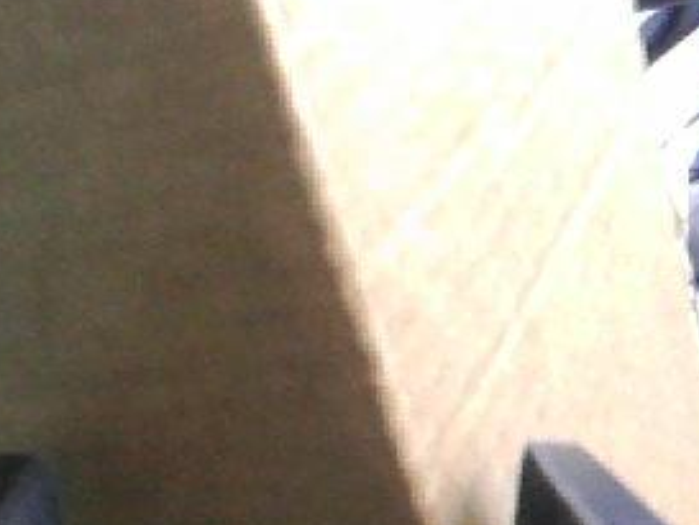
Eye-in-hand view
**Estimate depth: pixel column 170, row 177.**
106 millimeters

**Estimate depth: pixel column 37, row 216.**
112 millimeters

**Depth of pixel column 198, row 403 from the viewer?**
115 millimeters

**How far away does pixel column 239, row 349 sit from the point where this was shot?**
111 millimeters

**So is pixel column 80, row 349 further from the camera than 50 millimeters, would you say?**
yes

